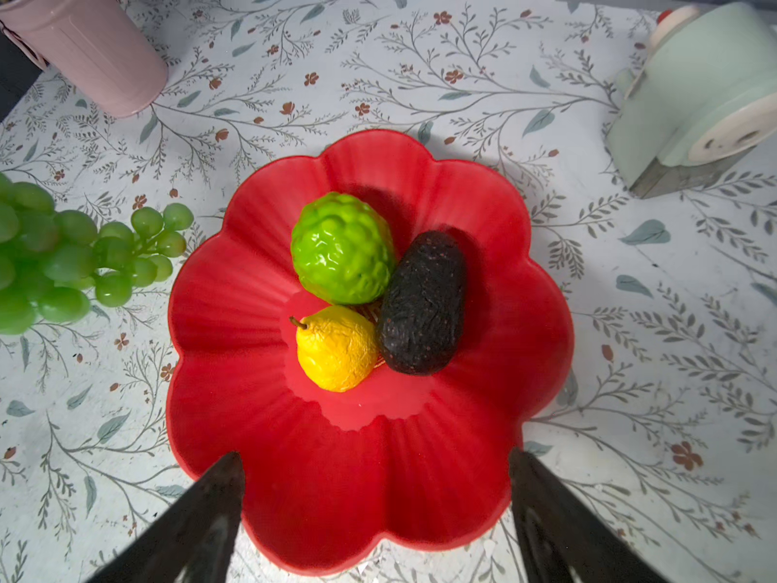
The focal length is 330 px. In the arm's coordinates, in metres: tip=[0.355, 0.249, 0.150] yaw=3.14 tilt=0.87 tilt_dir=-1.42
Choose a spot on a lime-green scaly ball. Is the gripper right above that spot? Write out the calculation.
Lime-green scaly ball: at (342, 237)
Where the gripper would land: (410, 447)
Offset right in the picture ≈ -0.030 m
Offset up in the picture ≈ 0.109 m
Picture right, in the arm's axes = (cos(yaw), sin(yaw)) = (cos(3.14), sin(3.14)) = (-1.000, 0.002)
Picture up, in the arm's axes = (-sin(yaw), cos(yaw)) = (-0.002, -1.000)
Move = offset right · picture right + offset up · picture up = -0.030 · (-1.000, 0.002) + 0.109 · (-0.002, -1.000) = (0.030, -0.109) m
Goal = tip + move = (0.355, 0.249) + (0.030, -0.109) = (0.385, 0.140) m
Distance to move = √(0.030² + (-0.109)²) = 0.113 m
Lined up (within 0.02 m)? 0.113 ≥ 0.02, so no
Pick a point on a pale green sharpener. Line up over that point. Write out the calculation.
Pale green sharpener: at (721, 86)
Where the gripper would land: (410, 447)
Offset right in the picture ≈ 0.174 m
Offset up in the picture ≈ 0.161 m
Picture right, in the arm's axes = (cos(yaw), sin(yaw)) = (cos(3.14), sin(3.14)) = (-1.000, 0.002)
Picture up, in the arm's axes = (-sin(yaw), cos(yaw)) = (-0.002, -1.000)
Move = offset right · picture right + offset up · picture up = 0.174 · (-1.000, 0.002) + 0.161 · (-0.002, -1.000) = (-0.174, -0.161) m
Goal = tip + move = (0.355, 0.249) + (-0.174, -0.161) = (0.181, 0.088) m
Distance to move = √((-0.174)² + (-0.161)²) = 0.237 m
Lined up before the move (within 0.02 m)? 0.237 ≥ 0.02, so no
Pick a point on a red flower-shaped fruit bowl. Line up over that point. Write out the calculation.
Red flower-shaped fruit bowl: at (368, 464)
Where the gripper would land: (410, 447)
Offset right in the picture ≈ -0.027 m
Offset up in the picture ≈ -0.009 m
Picture right, in the arm's axes = (cos(yaw), sin(yaw)) = (cos(3.14), sin(3.14)) = (-1.000, 0.002)
Picture up, in the arm's axes = (-sin(yaw), cos(yaw)) = (-0.002, -1.000)
Move = offset right · picture right + offset up · picture up = -0.027 · (-1.000, 0.002) + (-0.009) · (-0.002, -1.000) = (0.027, 0.009) m
Goal = tip + move = (0.355, 0.249) + (0.027, 0.009) = (0.382, 0.258) m
Distance to move = √(0.027² + 0.009²) = 0.028 m
Lined up before the move (within 0.02 m)? 0.028 ≥ 0.02, so no
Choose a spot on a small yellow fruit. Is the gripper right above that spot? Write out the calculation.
Small yellow fruit: at (335, 338)
Where the gripper would land: (410, 447)
Offset right in the picture ≈ -0.038 m
Offset up in the picture ≈ 0.058 m
Picture right, in the arm's axes = (cos(yaw), sin(yaw)) = (cos(3.14), sin(3.14)) = (-1.000, 0.002)
Picture up, in the arm's axes = (-sin(yaw), cos(yaw)) = (-0.002, -1.000)
Move = offset right · picture right + offset up · picture up = -0.038 · (-1.000, 0.002) + 0.058 · (-0.002, -1.000) = (0.038, -0.058) m
Goal = tip + move = (0.355, 0.249) + (0.038, -0.058) = (0.393, 0.191) m
Distance to move = √(0.038² + (-0.058)²) = 0.069 m
Lined up (within 0.02 m)? 0.069 ≥ 0.02, so no
